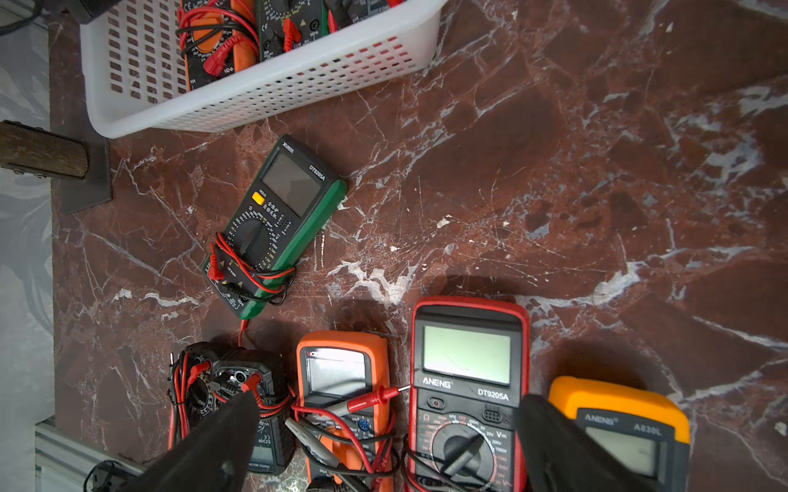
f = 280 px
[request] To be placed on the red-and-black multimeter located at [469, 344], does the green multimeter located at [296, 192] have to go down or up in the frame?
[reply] down
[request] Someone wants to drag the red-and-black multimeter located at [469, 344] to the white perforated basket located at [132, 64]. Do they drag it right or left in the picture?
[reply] left
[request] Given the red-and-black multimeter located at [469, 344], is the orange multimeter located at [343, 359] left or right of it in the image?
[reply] left
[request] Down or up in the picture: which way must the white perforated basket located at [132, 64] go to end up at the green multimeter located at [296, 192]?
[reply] down
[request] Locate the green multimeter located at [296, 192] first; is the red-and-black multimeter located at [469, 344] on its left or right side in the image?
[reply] right
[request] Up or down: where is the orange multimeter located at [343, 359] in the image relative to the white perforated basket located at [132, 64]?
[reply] down
